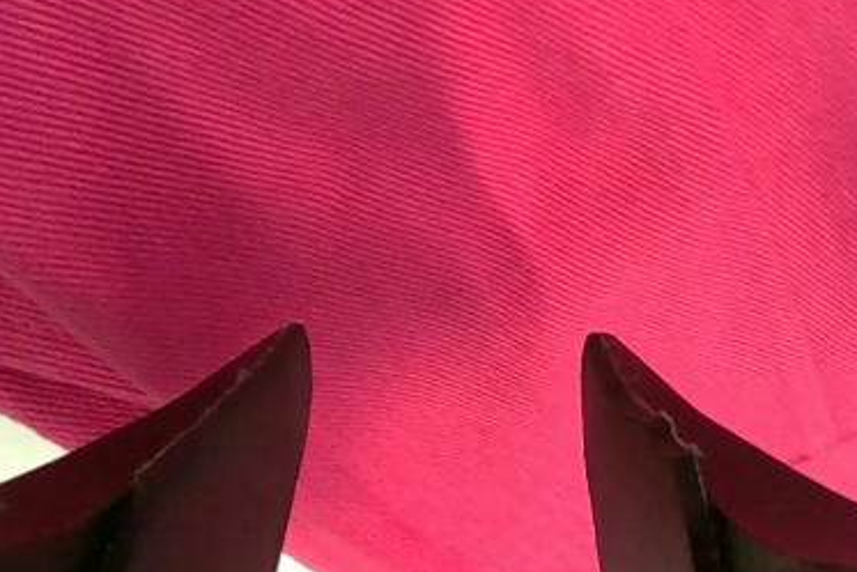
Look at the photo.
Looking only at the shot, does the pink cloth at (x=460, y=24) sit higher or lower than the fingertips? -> The pink cloth at (x=460, y=24) is higher in the shot.
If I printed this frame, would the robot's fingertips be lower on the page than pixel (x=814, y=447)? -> No.
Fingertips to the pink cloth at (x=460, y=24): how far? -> The fingertips are 5 centimeters from the pink cloth.
